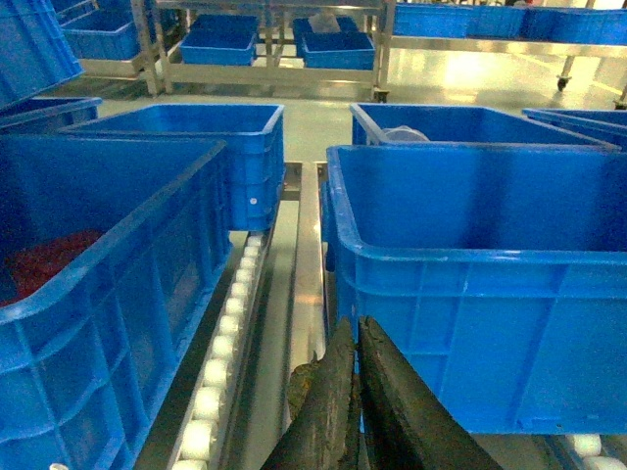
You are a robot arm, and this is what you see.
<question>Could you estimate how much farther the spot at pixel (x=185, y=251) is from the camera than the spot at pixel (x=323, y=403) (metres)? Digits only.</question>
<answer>0.34</answer>
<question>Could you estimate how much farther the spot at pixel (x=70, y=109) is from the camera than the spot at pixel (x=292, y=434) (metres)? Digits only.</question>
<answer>0.74</answer>
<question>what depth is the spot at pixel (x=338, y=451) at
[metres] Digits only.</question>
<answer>0.07</answer>
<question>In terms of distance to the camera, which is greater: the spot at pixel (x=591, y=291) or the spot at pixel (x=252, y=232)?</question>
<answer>spot at pixel (x=252, y=232)</answer>
